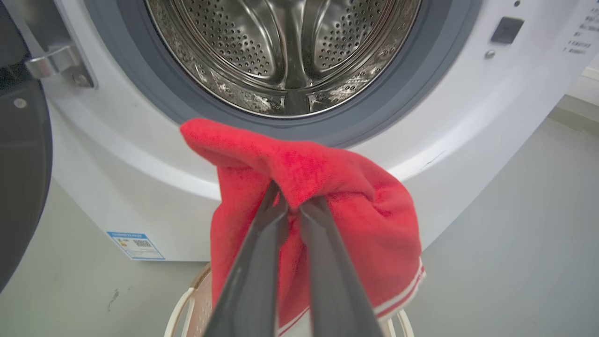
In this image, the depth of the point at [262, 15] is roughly 0.522 metres.
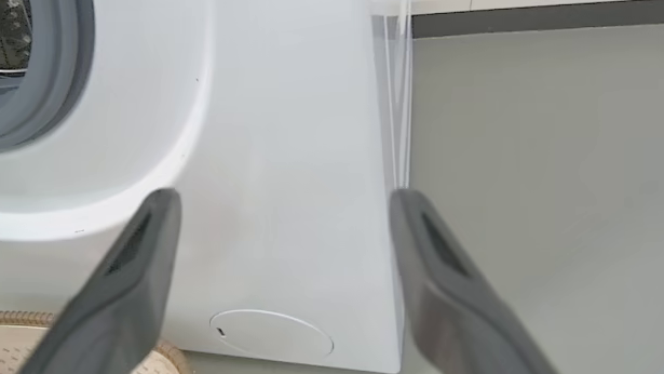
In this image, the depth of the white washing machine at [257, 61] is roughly 0.244 metres.
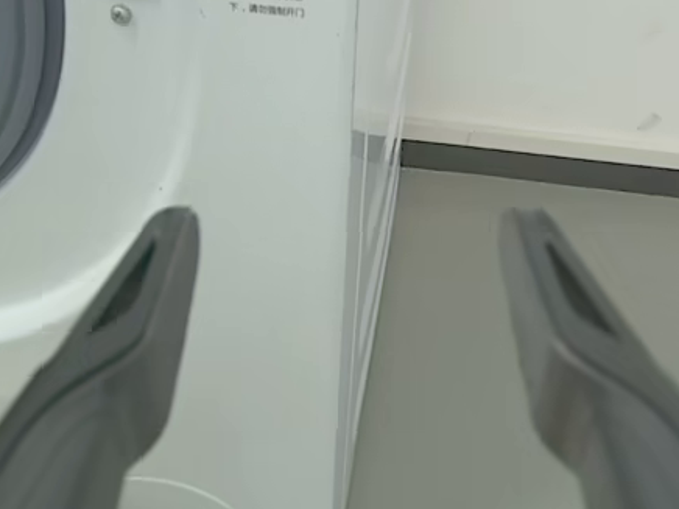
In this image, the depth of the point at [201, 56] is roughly 0.301 metres.
